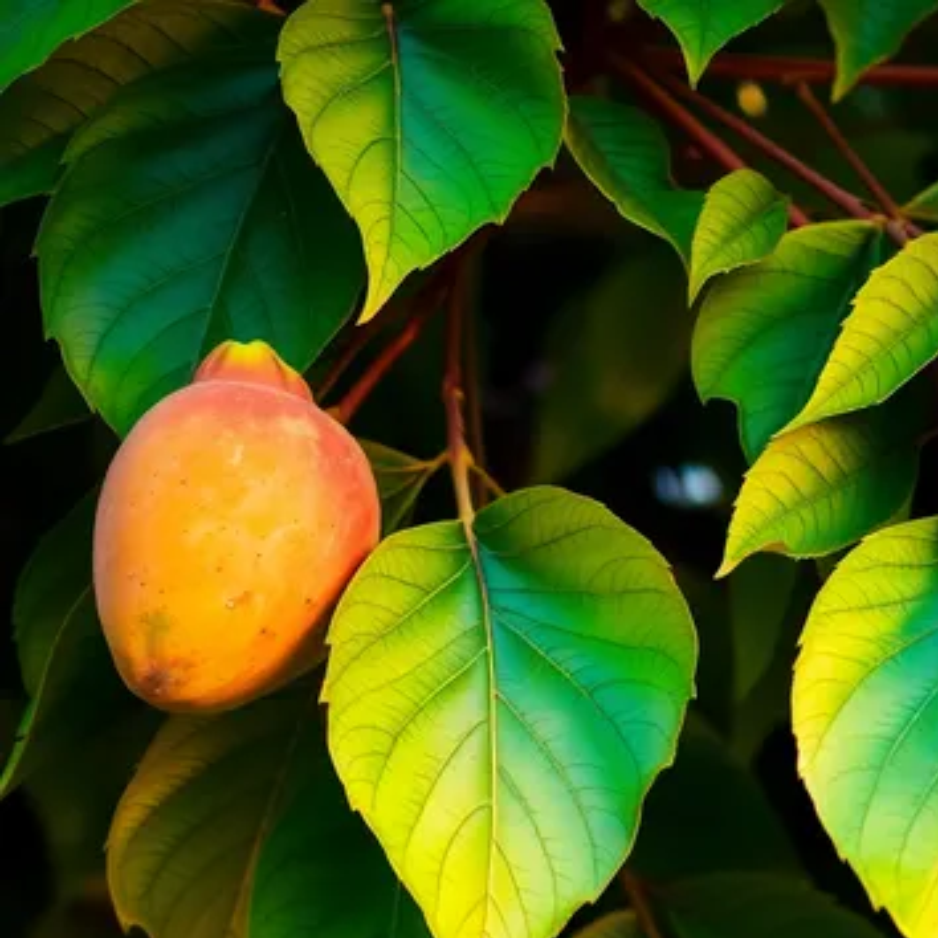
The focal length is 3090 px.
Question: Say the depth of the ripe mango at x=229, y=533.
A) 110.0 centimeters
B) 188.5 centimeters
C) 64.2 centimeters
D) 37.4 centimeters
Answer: C

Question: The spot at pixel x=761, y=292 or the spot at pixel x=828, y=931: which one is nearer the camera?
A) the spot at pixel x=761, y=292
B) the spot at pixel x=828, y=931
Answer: A

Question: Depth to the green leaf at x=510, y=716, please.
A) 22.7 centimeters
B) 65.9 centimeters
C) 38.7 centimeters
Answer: B

